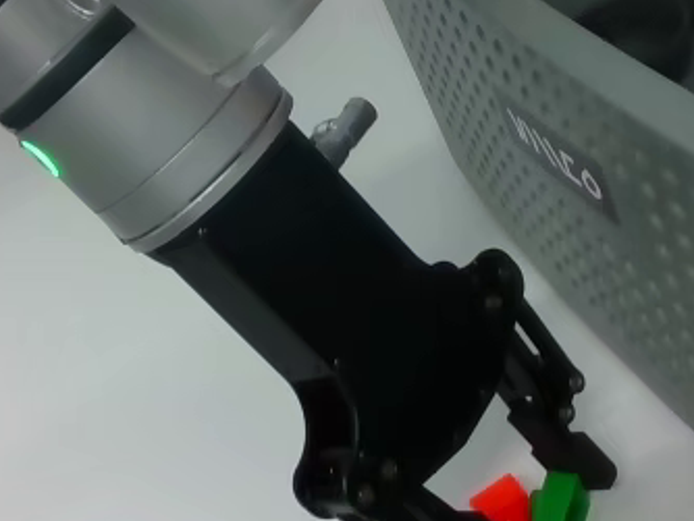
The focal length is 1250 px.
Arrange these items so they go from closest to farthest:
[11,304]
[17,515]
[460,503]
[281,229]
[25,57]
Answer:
[25,57] → [281,229] → [460,503] → [17,515] → [11,304]

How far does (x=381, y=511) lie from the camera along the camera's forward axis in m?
0.29

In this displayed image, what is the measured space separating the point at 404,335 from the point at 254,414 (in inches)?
6.87

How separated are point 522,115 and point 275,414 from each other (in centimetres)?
16.2

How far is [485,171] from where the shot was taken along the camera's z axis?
429 mm

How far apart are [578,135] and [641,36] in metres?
0.21

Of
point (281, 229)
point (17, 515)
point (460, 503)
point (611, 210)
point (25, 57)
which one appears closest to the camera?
point (25, 57)

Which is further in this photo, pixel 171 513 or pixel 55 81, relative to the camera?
pixel 171 513

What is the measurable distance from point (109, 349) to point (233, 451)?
0.302 ft

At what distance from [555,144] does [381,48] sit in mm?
272

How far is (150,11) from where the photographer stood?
0.22m

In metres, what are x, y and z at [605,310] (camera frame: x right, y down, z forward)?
(0.076, 0.015, 0.374)

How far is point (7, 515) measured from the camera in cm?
46.4

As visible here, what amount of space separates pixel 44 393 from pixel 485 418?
191mm

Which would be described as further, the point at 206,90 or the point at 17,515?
the point at 17,515

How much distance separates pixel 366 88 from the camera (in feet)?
1.86

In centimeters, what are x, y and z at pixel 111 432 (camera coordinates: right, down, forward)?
(-9.0, 6.6, 47.3)

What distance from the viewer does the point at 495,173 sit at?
41.2cm

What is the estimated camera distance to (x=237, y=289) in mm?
264

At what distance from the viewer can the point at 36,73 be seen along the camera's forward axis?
23.2 cm

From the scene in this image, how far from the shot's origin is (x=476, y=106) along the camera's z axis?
0.39 metres

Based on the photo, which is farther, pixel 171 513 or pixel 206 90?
pixel 171 513

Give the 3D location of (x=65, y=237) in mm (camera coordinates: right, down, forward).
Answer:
(-130, -11, 576)
